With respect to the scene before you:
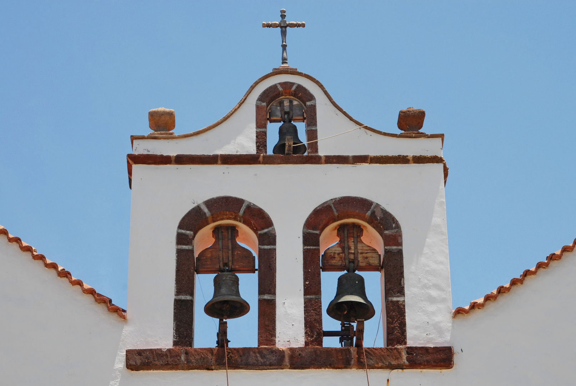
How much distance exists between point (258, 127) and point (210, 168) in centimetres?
82

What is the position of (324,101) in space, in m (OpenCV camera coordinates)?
(0.44, -1.11, 14.79)

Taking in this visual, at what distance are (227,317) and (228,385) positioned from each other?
1.04 metres

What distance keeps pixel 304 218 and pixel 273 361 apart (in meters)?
1.81

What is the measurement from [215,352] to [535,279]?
11.8 ft

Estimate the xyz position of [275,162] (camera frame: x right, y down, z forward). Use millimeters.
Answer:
(-143, -351, 14211)

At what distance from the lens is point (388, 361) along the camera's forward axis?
1298cm

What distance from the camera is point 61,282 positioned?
1337 centimetres

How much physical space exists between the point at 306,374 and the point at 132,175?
318 cm

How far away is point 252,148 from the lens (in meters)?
14.4

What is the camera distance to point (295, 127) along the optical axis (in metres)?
14.9

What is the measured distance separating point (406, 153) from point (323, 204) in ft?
3.98

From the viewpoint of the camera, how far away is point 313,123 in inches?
576

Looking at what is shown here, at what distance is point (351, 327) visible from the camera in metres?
13.5

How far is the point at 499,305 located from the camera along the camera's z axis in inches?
524

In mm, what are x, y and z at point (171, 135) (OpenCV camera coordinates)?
(-1368, -670, 14367)

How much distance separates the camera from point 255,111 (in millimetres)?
14664

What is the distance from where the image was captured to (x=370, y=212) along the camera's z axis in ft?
45.8
